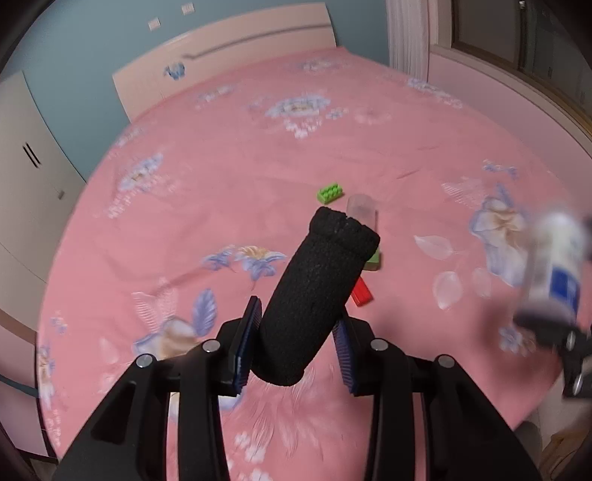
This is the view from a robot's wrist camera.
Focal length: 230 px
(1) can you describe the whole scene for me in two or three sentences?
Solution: a black gripper is held over a bed with a pink floral sheet, and a few small colorful pieces are lying on the sheet. the bed has a pale headboard against a blue wall, with a white cabinet on the left and a window on the right. a blurry white and blue object is also in view at the right edge.
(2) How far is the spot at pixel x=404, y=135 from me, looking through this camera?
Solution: 49.2 centimeters
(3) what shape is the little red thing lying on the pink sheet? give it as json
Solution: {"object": "little red thing", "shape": "rectangular"}
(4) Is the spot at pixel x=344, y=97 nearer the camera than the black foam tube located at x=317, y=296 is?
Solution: nope
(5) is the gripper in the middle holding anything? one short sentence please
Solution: yes, it's holding a black, roughly cylindrical object between its fingers.
